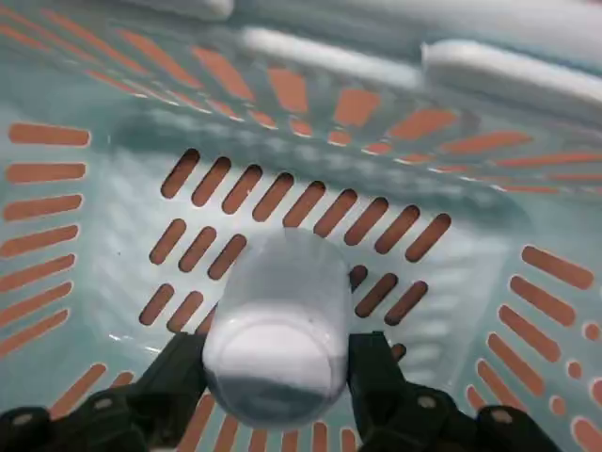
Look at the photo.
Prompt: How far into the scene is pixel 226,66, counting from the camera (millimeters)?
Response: Roughly 86 millimeters.

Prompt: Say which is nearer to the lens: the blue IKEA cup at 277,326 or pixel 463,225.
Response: Going with the blue IKEA cup at 277,326.

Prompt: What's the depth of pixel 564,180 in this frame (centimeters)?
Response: Maybe 12.1 centimeters.

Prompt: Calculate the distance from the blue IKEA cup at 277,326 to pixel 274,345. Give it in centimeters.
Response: My estimate is 0.7 centimeters.

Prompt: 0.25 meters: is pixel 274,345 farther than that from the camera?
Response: No.

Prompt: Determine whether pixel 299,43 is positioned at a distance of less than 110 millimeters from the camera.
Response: Yes.

